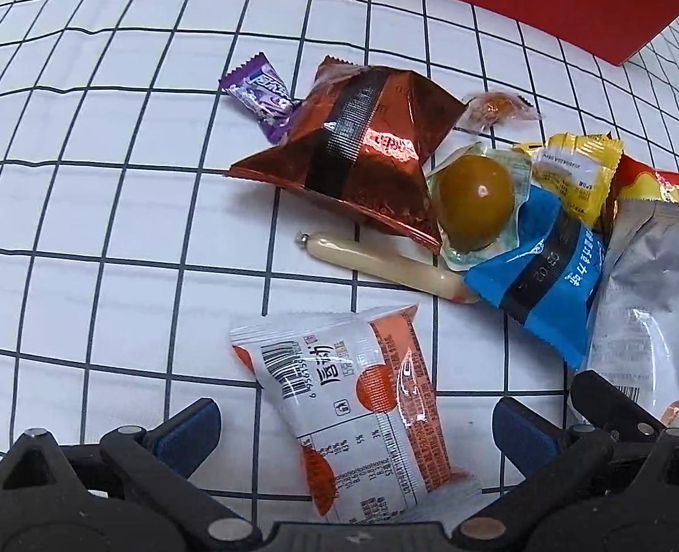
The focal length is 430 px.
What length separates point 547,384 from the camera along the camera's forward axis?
18.6 cm

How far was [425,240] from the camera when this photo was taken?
15.5cm

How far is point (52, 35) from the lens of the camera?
185 mm

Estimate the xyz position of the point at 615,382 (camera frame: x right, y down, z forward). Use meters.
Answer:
(0.121, 0.046, 0.157)

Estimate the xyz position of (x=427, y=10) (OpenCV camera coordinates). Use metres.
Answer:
(0.055, -0.172, 0.236)

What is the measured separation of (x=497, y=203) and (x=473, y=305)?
4.7cm

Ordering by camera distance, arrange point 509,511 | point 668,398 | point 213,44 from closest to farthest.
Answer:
point 509,511 → point 668,398 → point 213,44

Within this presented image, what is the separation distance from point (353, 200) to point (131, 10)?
0.622 feet

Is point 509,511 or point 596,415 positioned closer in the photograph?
point 509,511

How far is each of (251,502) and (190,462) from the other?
53 millimetres

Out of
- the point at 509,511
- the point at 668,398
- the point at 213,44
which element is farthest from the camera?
the point at 213,44

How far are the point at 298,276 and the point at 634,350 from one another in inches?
5.87

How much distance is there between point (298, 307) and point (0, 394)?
0.462 feet

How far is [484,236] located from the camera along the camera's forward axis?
174mm

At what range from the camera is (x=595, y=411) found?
12.8 centimetres

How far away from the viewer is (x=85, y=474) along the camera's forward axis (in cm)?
8.0

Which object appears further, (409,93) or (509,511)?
(409,93)

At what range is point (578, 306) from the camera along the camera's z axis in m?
0.158

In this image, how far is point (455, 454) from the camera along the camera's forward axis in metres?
0.171

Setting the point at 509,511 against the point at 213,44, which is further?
the point at 213,44

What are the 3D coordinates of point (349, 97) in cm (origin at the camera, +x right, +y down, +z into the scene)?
(0.3, -6.5, 14.7)

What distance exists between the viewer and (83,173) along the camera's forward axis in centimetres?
17.0

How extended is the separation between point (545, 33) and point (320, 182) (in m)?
0.240
